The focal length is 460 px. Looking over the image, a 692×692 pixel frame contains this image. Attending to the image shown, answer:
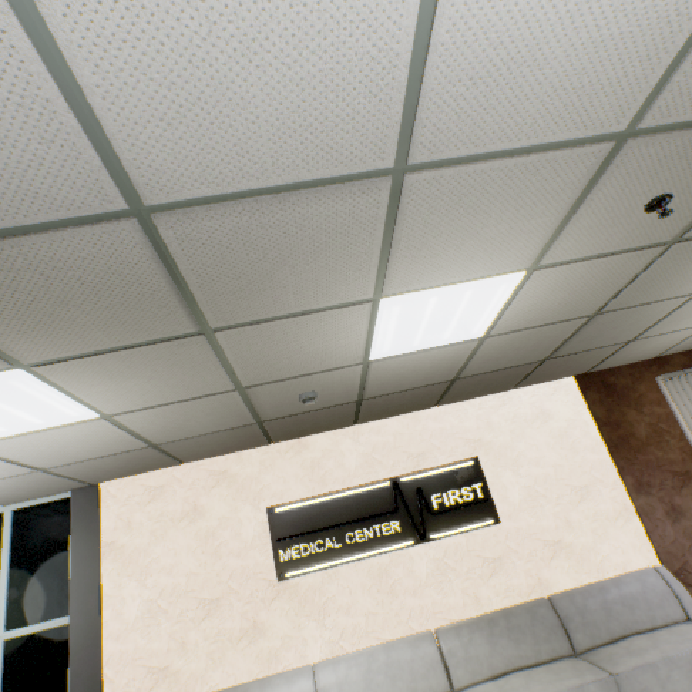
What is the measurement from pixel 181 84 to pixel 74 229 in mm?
738

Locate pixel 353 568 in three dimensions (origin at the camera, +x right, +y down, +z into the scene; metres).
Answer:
(0.08, 2.35, 4.82)

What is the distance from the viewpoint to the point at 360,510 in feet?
16.4

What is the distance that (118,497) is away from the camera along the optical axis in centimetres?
505

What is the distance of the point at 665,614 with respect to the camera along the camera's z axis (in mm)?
4457

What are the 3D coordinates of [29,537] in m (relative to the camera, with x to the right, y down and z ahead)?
(-3.42, 2.07, 4.94)

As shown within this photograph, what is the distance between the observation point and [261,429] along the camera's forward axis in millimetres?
4697

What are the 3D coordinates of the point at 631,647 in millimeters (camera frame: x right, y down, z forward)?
(2550, 2689, 4072)

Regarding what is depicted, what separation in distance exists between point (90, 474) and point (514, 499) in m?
4.58

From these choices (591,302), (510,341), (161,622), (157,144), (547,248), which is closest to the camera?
(157,144)

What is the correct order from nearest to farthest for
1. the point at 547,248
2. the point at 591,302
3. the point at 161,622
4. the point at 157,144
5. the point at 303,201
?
the point at 157,144 < the point at 303,201 < the point at 547,248 < the point at 591,302 < the point at 161,622

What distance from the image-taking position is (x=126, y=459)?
449 centimetres

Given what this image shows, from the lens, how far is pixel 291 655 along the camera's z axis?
14.7 feet

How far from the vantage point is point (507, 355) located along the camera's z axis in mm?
4332

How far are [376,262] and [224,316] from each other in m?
0.88

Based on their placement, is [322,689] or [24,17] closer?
[24,17]

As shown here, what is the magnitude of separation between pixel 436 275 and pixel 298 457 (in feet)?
10.9

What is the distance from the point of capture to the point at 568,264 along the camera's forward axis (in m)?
2.90

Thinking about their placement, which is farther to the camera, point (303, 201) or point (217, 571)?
point (217, 571)

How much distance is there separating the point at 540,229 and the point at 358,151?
1.27 metres

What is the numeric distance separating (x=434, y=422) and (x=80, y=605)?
166 inches

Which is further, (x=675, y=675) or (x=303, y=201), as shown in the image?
(x=675, y=675)

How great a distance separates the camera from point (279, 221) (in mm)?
1911
